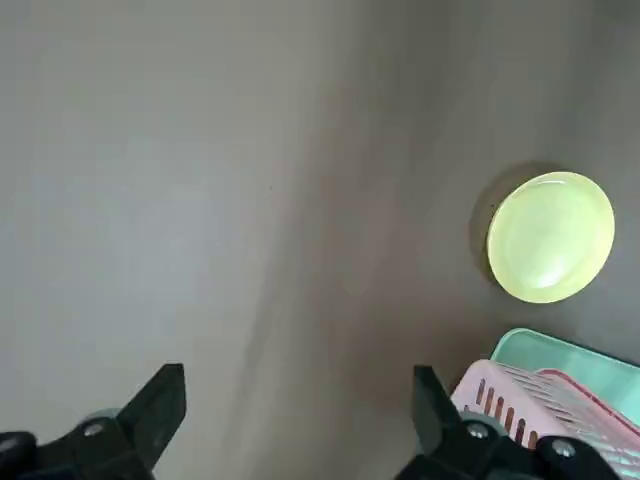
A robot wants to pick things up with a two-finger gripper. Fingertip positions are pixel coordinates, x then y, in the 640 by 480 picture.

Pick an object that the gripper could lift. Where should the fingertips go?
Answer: [[575, 239], [616, 236]]

